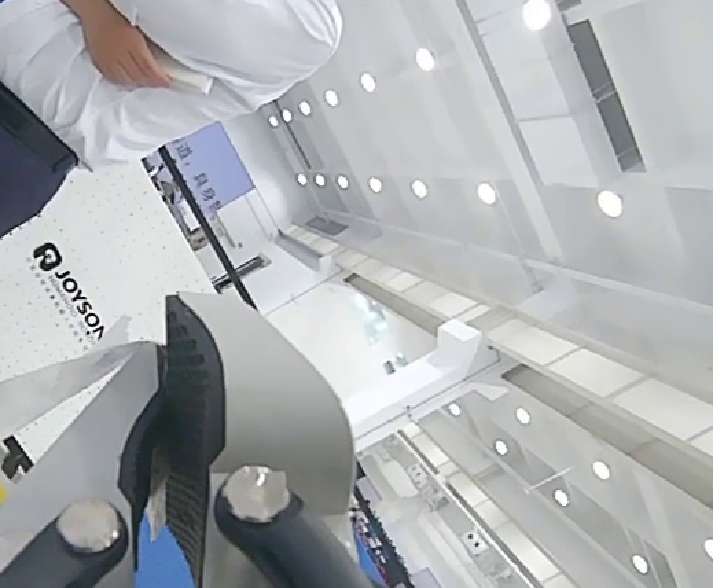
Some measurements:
- the point at (147,430) distance from viewpoint (centimetres): 10
- camera range to the point at (195,529) (centimetres): 10
- depth of the point at (245,91) (centimetres): 86
- camera depth of the point at (32,548) (centimetres): 7
- depth of the point at (264,570) (centimetres): 8
- the point at (298,427) distance from viewpoint (centimetres): 10
- the point at (202,460) depth from viewpoint (centimetres): 9
